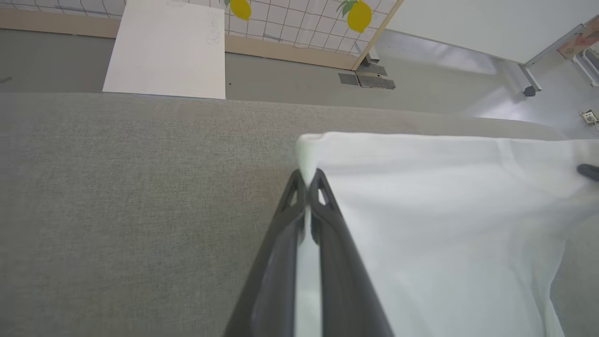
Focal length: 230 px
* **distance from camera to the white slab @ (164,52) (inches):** 18.3
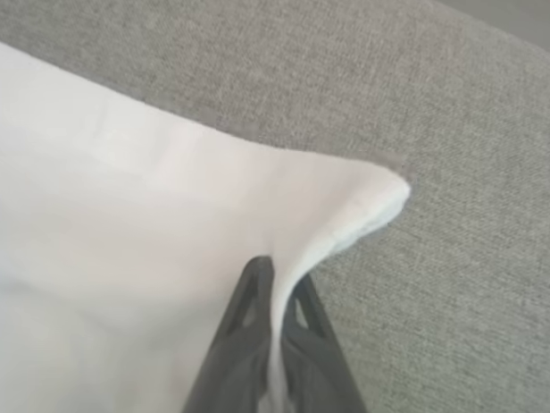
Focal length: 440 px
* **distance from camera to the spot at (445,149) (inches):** 5.0
